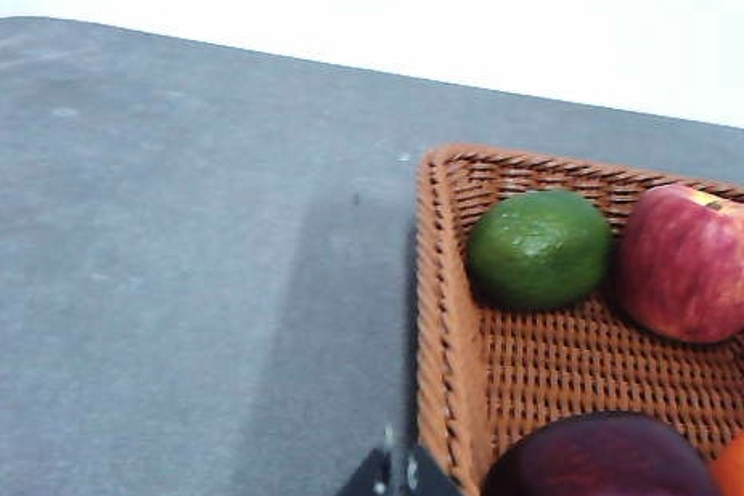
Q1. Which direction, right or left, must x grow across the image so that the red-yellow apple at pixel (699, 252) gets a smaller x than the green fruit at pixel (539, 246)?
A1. left

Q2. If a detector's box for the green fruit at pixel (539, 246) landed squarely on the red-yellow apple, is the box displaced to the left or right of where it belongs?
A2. right

